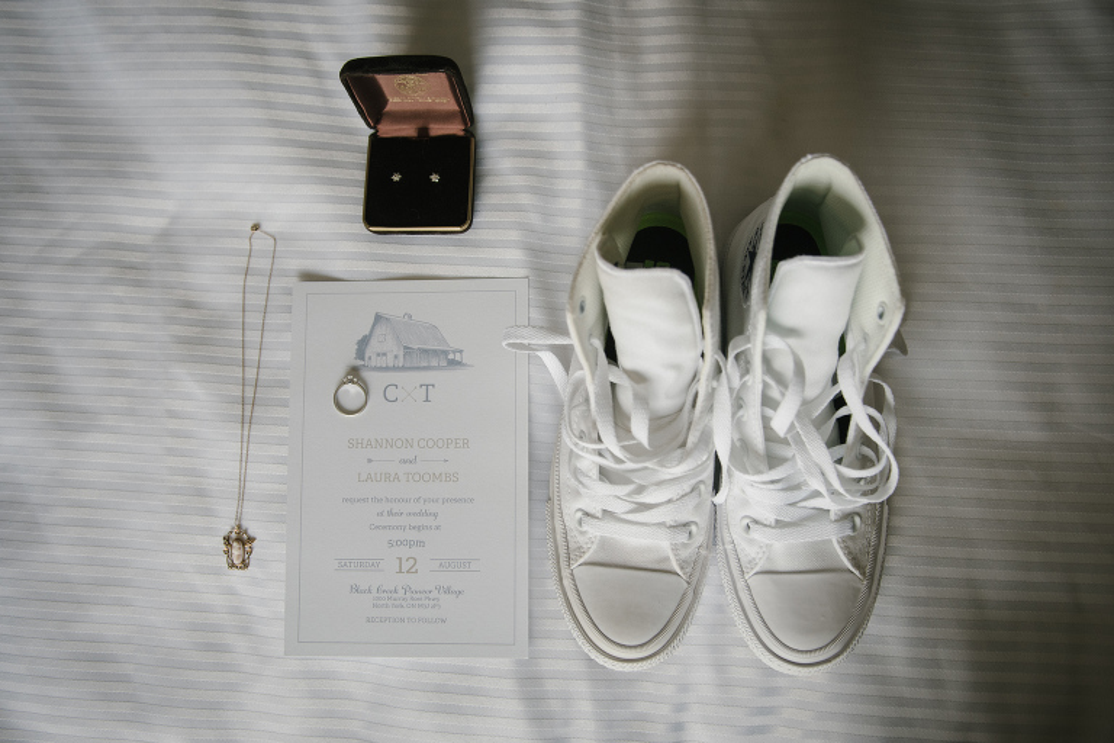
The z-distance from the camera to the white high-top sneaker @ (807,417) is 29.3cm.
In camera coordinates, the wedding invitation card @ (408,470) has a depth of 35.9cm.
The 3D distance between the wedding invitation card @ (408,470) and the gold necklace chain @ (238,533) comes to 9.4cm.
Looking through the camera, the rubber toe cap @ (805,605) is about 30.8cm away.
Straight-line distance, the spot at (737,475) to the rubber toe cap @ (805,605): 6.5cm.
